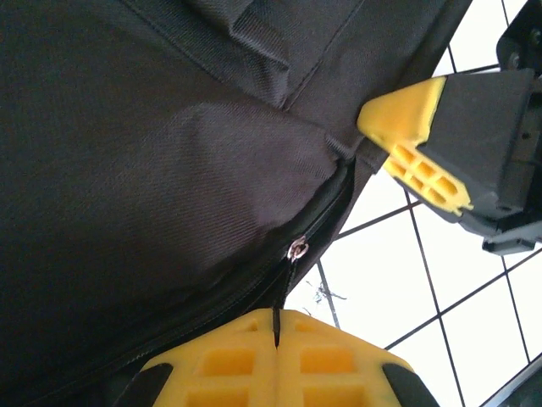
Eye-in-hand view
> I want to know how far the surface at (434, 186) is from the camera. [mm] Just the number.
159
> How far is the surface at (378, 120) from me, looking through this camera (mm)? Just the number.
160
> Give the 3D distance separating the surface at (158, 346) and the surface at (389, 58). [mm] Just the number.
176
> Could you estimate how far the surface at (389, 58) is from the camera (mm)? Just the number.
178
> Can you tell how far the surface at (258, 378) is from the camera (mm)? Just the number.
60
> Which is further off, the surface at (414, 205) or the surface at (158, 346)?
surface at (414, 205)
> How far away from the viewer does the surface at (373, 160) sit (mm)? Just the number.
171
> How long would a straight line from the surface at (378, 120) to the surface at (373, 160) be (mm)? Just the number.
21
